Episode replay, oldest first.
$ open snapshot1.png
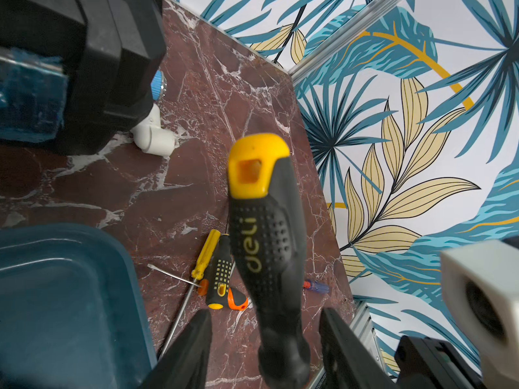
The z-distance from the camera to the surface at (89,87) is 143 millimetres.
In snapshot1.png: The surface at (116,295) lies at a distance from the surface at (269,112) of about 478 millimetres.
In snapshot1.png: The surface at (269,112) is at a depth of 557 millimetres.
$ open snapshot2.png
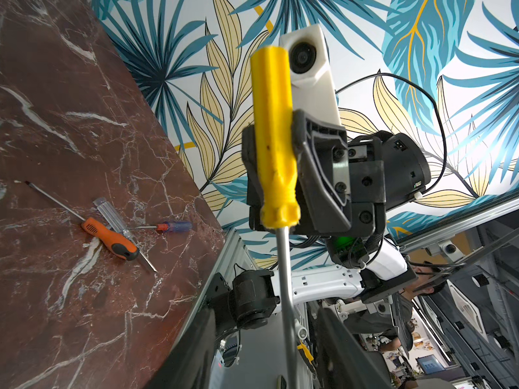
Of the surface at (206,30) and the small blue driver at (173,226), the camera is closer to the small blue driver at (173,226).
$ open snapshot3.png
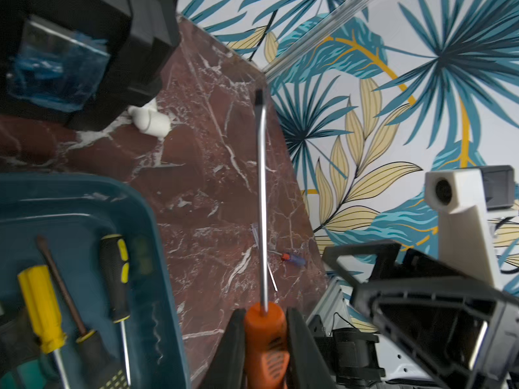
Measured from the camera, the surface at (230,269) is 386 millimetres away.
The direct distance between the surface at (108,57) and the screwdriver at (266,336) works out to 211 millimetres.
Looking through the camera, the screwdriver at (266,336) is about 67 millimetres away.
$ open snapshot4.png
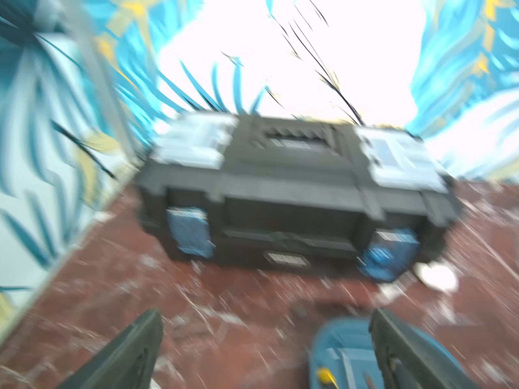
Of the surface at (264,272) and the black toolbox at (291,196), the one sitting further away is the surface at (264,272).
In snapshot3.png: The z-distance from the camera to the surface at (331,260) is 212 millimetres.
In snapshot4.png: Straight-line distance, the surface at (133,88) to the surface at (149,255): 367 millimetres.
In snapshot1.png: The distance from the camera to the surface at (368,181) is 632 millimetres.
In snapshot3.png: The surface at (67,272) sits 217 millimetres from the camera.
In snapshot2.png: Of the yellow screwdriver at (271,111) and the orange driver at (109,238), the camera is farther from the orange driver.
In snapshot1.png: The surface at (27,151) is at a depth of 215 millimetres.
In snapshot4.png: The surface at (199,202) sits 261 millimetres from the camera.
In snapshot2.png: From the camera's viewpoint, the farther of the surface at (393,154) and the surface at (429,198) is the surface at (429,198).
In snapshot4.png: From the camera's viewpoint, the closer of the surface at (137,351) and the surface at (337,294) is the surface at (137,351).
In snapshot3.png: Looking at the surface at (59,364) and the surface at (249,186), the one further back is the surface at (249,186).
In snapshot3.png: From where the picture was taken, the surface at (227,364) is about 55 millimetres away.
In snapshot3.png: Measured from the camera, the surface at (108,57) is 171 millimetres away.
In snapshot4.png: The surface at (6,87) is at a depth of 333 millimetres.
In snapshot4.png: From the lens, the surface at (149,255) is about 383 millimetres away.
